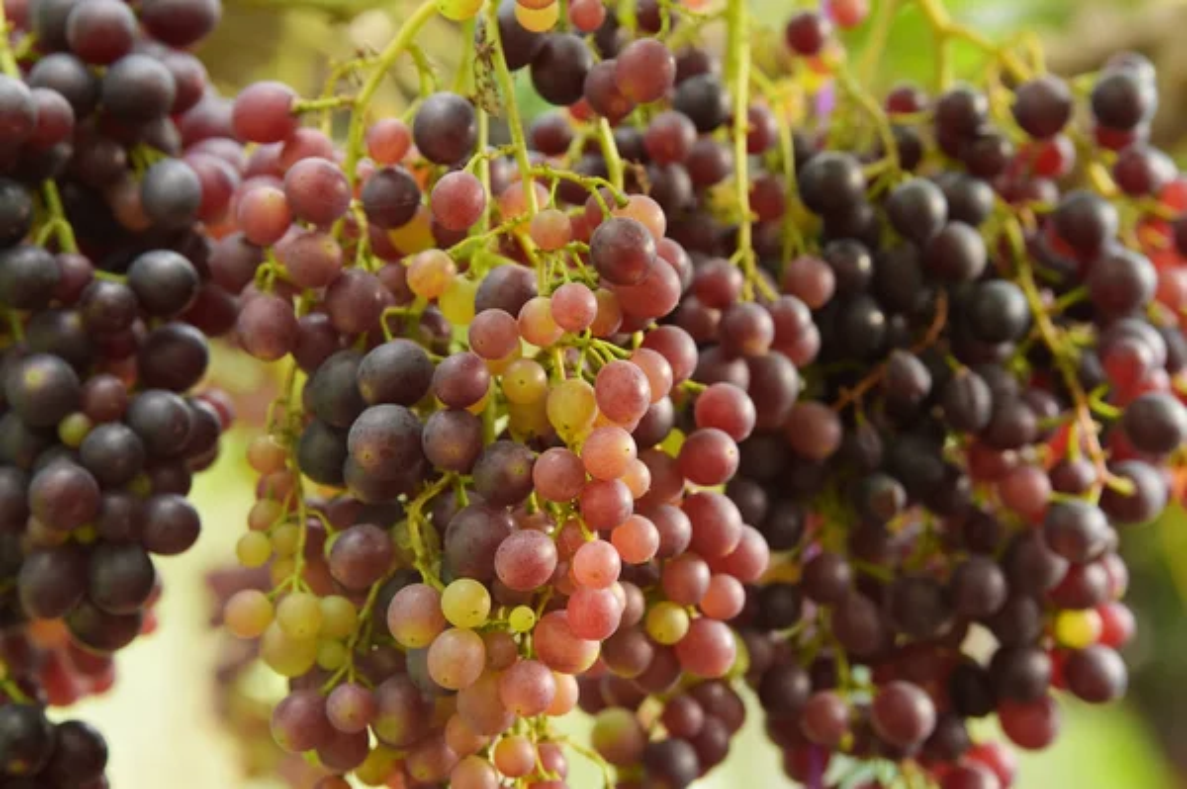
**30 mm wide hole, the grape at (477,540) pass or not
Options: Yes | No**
Yes

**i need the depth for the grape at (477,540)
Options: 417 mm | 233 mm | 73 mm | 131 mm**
417 mm

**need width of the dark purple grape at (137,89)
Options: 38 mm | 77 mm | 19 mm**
19 mm

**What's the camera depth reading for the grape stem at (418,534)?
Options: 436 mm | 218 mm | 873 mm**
436 mm

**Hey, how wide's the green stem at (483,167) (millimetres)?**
3 mm

